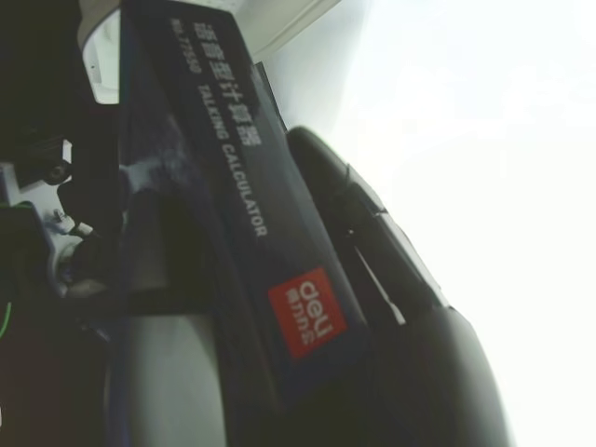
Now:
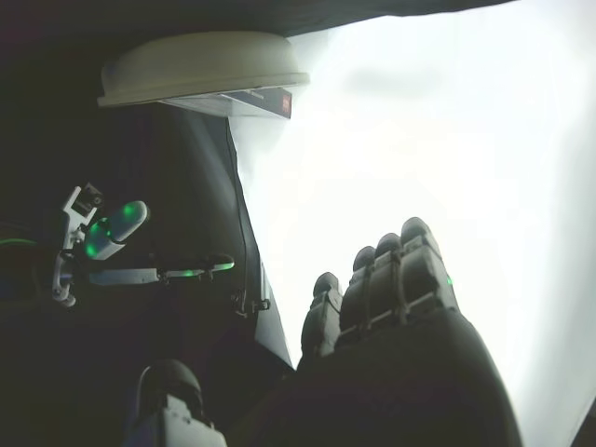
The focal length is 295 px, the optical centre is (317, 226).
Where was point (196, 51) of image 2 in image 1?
out of view
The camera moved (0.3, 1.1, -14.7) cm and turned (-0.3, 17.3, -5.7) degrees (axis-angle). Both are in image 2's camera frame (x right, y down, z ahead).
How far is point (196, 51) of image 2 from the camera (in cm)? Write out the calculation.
Match in image 1: out of view, so can't triangulate
Depth ≈ 24.0 cm
